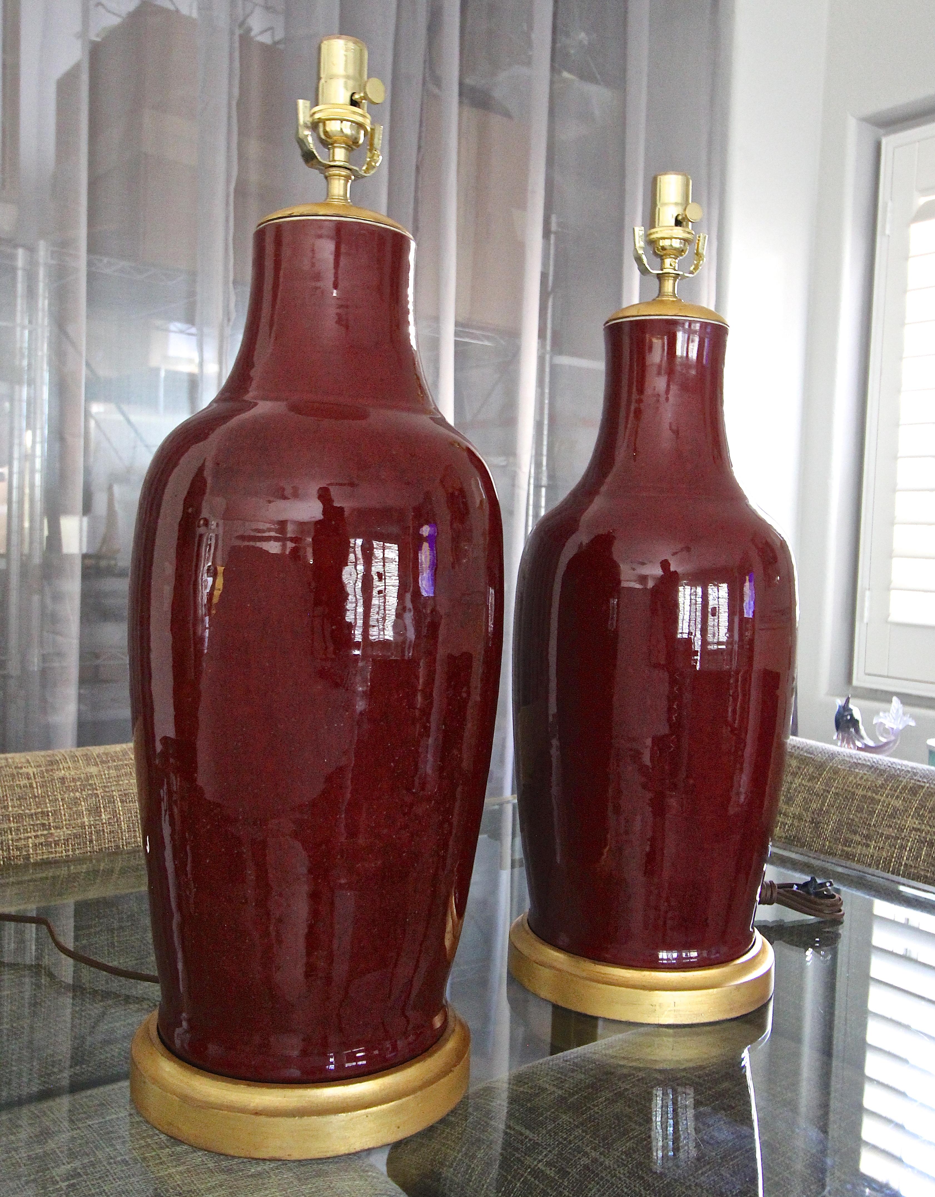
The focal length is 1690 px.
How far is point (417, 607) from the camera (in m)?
1.00
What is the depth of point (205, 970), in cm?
104.4
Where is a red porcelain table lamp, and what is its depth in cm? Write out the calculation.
Pixel: (314, 699)
Opposite edges: (297, 1152), (339, 37)
Size in the image = sqrt((339 - 297)**2 + (1152 - 37)**2) = 1116 px
True size ~ 67.4 cm
Depth = focal length * true size / size in the image = 1690 * 67.4 / 1116 = 102.1 cm
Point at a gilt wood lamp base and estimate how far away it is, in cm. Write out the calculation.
Pixel: (296, 1105)
Opposite edges: (136, 1105), (463, 1093)
Size in the image = sqrt((463 - 136)**2 + (1105 - 1093)**2) = 327 px
True size ~ 19.9 cm
Depth = focal length * true size / size in the image = 1690 * 19.9 / 327 = 102.8 cm
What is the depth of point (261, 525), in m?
0.98
